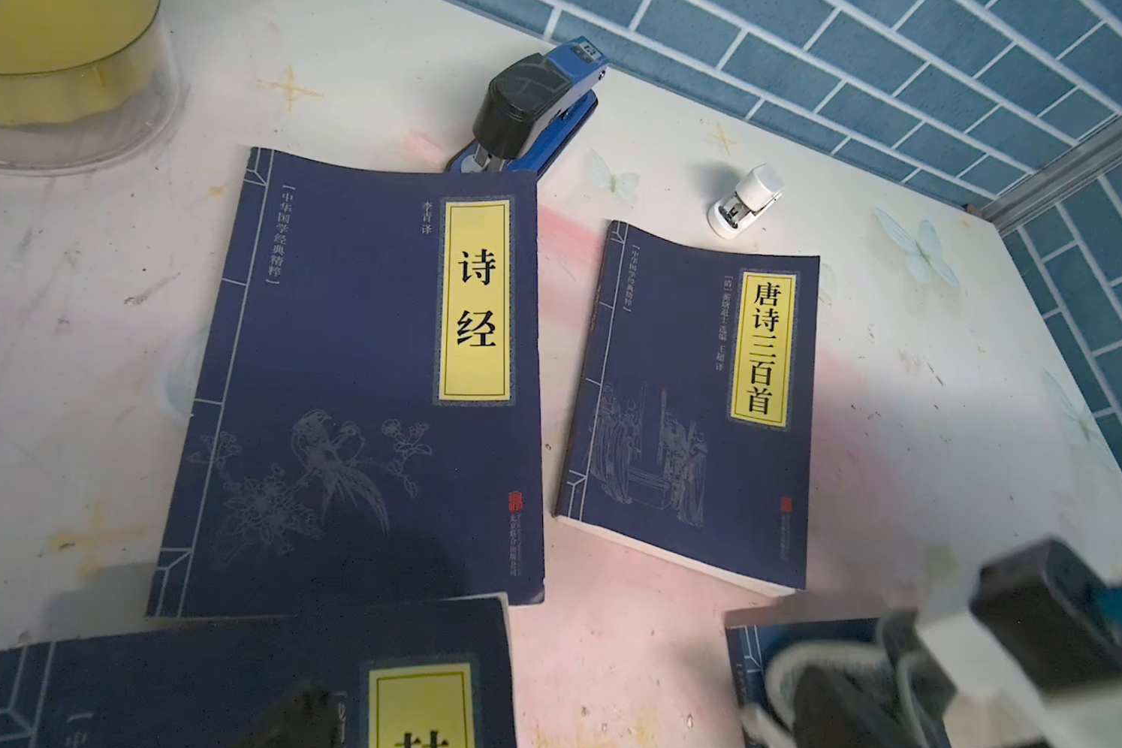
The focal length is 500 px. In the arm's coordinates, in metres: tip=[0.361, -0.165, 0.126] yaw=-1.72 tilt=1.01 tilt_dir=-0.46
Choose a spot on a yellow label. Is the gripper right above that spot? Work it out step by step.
Yellow label: at (423, 714)
Where the gripper would land: (484, 679)
Gap right in the image ~ -0.013 m
Gap up in the image ~ -0.007 m
Image right, in the arm's axes = (cos(yaw), sin(yaw)) = (cos(-1.72), sin(-1.72)) = (-0.149, -0.989)
Image up, in the arm's axes = (-sin(yaw), cos(yaw)) = (0.989, -0.149)
Move = gap right * image right + gap up * image up = -0.013 * (-0.149, -0.989) + (-0.007) * (0.989, -0.149) = (-0.005, 0.014) m
Target = tip + move = (0.361, -0.165) + (-0.005, 0.014) = (0.356, -0.151) m
Length of the move = sqrt((-0.005)**2 + 0.014**2) = 0.015 m
Lined up (within 0.02 m)? 0.015 < 0.02, so yes
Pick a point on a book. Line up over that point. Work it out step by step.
Book: at (357, 483)
Where the gripper would land: (484, 679)
Gap right in the image ~ -0.037 m
Gap up in the image ~ 0.061 m
Image right, in the arm's axes = (cos(yaw), sin(yaw)) = (cos(-1.72), sin(-1.72)) = (-0.149, -0.989)
Image up, in the arm's axes = (-sin(yaw), cos(yaw)) = (0.989, -0.149)
Move = gap right * image right + gap up * image up = -0.037 * (-0.149, -0.989) + 0.061 * (0.989, -0.149) = (0.066, 0.028) m
Target = tip + move = (0.361, -0.165) + (0.066, 0.028) = (0.427, -0.137) m
Length of the move = sqrt(0.066**2 + 0.028**2) = 0.072 m
Lined up before the move (within 0.02 m)? 0.072 >= 0.02, so no
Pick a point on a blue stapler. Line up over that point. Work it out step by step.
Blue stapler: at (538, 107)
Where the gripper would land: (484, 679)
Gap right in the image ~ 0.011 m
Gap up in the image ~ 0.226 m
Image right, in the arm's axes = (cos(yaw), sin(yaw)) = (cos(-1.72), sin(-1.72)) = (-0.149, -0.989)
Image up, in the arm's axes = (-sin(yaw), cos(yaw)) = (0.989, -0.149)
Move = gap right * image right + gap up * image up = 0.011 * (-0.149, -0.989) + 0.226 * (0.989, -0.149) = (0.222, -0.045) m
Target = tip + move = (0.361, -0.165) + (0.222, -0.045) = (0.583, -0.210) m
Length of the move = sqrt(0.222**2 + (-0.045)**2) = 0.227 m
Lined up before the move (within 0.02 m)? 0.227 >= 0.02, so no
